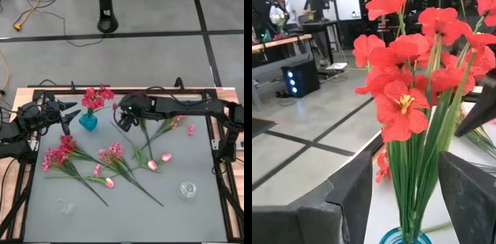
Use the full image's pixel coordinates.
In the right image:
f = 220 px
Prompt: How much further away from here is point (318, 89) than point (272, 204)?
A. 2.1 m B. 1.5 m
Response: A

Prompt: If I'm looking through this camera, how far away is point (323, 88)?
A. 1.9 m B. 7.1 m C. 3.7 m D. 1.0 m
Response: C

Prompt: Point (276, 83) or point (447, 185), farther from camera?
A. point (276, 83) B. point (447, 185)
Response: A

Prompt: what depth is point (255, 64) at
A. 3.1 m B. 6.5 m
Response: A

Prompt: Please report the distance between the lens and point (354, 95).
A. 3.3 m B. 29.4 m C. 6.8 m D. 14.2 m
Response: A

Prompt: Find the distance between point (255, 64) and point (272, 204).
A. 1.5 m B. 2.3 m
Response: B

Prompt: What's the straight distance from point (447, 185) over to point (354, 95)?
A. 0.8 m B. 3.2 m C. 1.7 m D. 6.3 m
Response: B

